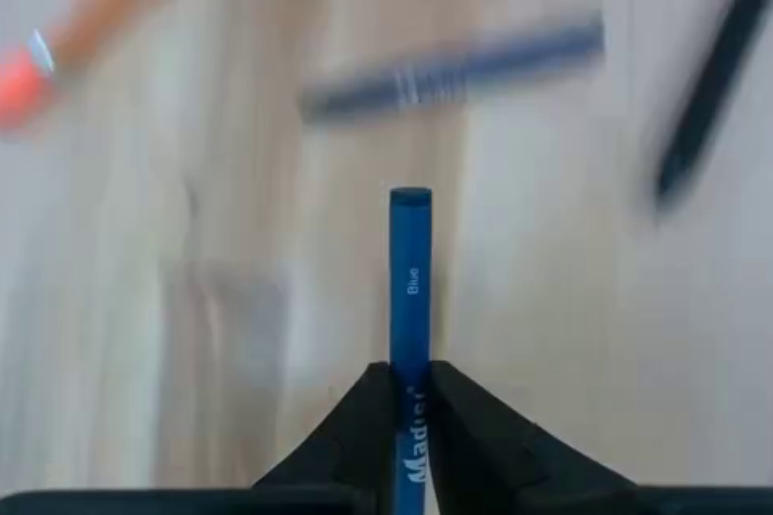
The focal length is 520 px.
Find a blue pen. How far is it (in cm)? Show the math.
Pixel: (435, 79)
Edge pixels: (302, 112), (602, 41)
Span in pixels = √((602 - 302)² + (112 - 41)²) = 308 px
Actual span ≈ 8.9 cm
Depth = focal length · actual span / span in pixels = 520 · 8.9 / 308 = 15.0 cm
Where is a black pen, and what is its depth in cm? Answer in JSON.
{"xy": [738, 29], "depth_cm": 14.4}
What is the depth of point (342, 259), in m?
0.15
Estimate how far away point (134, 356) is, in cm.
15.0
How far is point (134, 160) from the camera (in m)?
0.16
